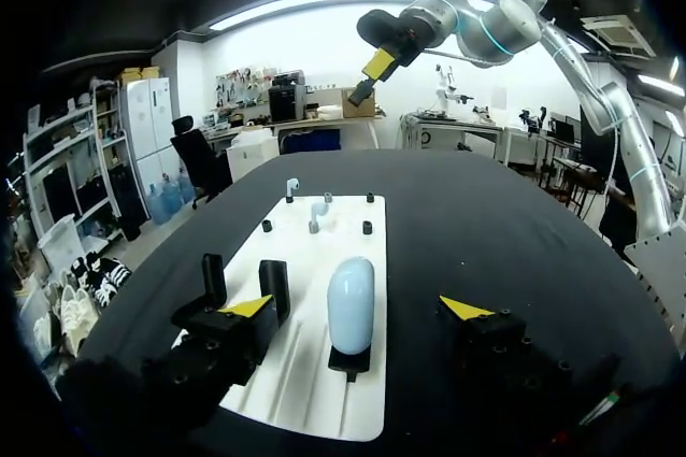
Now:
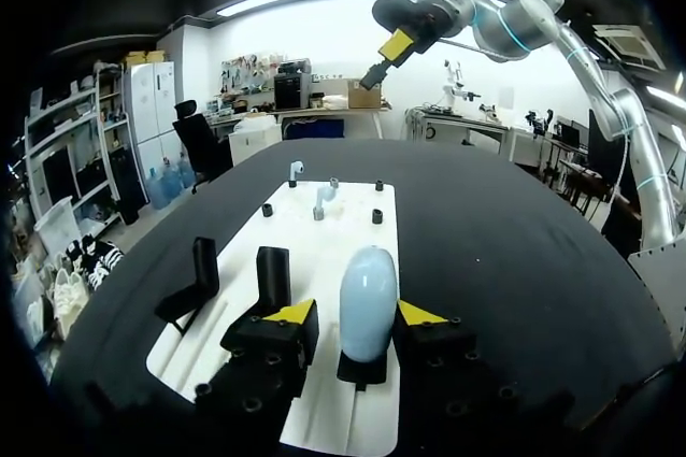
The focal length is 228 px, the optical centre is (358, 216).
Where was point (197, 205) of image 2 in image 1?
[200, 223]
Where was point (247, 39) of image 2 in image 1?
[240, 52]
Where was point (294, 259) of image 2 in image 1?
[291, 270]
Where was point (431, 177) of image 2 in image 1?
[421, 186]
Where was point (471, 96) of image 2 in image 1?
[464, 99]
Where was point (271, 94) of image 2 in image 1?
[266, 106]
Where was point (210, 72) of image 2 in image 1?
[205, 87]
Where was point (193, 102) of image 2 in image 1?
[189, 118]
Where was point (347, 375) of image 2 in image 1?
[337, 366]
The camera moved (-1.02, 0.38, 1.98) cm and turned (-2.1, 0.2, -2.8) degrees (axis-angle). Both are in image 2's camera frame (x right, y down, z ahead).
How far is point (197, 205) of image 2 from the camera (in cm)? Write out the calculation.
Match in image 1: (200, 223)
Lens distortion: too large to triangulate
Depth by eye: about 28.4 cm
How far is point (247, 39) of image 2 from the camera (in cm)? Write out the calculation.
Match in image 1: (240, 52)
Lens distortion: too large to triangulate
Depth by eye: about 234.2 cm
